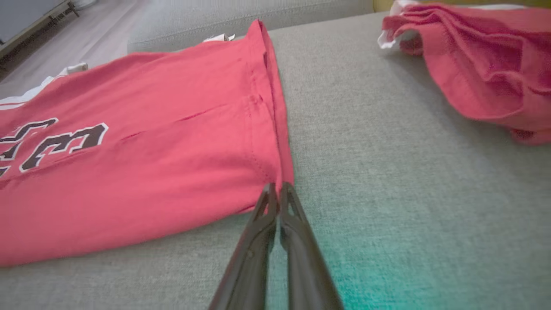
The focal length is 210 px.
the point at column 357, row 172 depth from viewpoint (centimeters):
12.3
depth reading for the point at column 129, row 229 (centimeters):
11.5
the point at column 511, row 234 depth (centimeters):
9.5
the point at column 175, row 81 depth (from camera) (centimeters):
19.9
